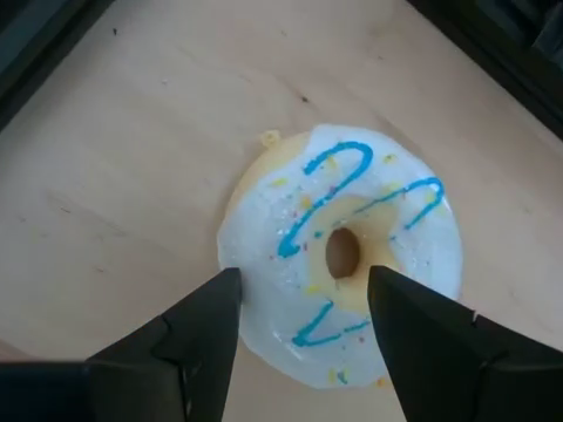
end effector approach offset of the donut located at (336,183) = 1.6 cm.
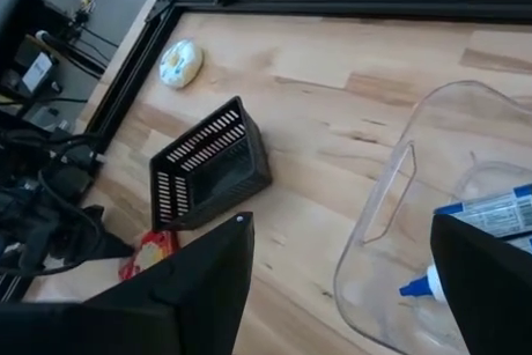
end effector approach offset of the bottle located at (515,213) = 13.4 cm.
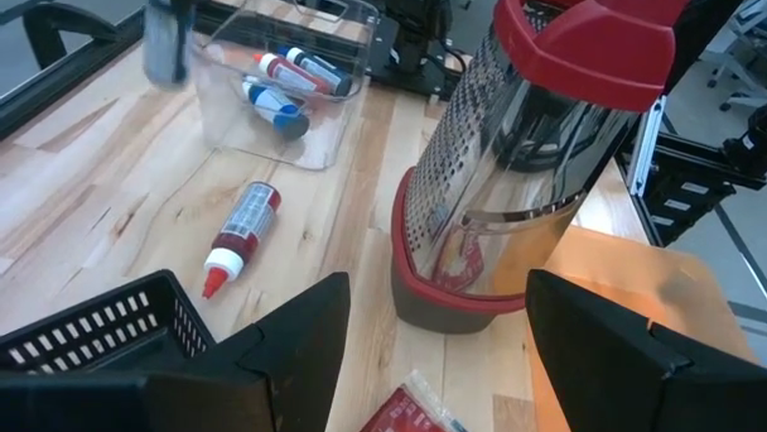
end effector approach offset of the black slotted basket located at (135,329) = 14.7 cm.
